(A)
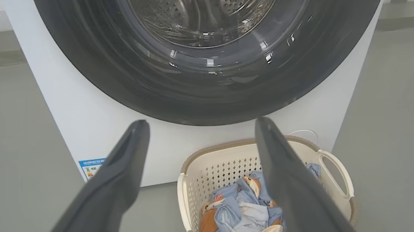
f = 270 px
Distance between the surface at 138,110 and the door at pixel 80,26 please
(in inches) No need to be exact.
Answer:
6 in
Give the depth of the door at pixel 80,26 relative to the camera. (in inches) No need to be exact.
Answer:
14 in
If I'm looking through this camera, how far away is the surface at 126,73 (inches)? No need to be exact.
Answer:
16 in
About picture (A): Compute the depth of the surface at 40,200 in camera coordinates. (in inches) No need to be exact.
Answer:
24 in
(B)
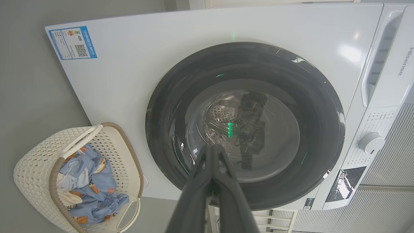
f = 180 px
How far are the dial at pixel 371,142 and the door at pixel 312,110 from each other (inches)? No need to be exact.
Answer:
7 in
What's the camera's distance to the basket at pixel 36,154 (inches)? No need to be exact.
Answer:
14 in
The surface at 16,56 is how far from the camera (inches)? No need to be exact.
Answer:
14 in
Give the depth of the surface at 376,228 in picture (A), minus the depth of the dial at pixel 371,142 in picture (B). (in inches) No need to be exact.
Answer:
6 in
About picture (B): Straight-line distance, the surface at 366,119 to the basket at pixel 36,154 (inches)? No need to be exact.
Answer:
27 in
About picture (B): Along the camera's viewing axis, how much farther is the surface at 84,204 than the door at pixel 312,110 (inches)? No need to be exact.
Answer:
3 in
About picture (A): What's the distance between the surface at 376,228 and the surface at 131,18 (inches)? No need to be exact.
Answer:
24 in
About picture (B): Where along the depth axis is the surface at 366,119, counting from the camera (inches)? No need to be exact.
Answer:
15 in
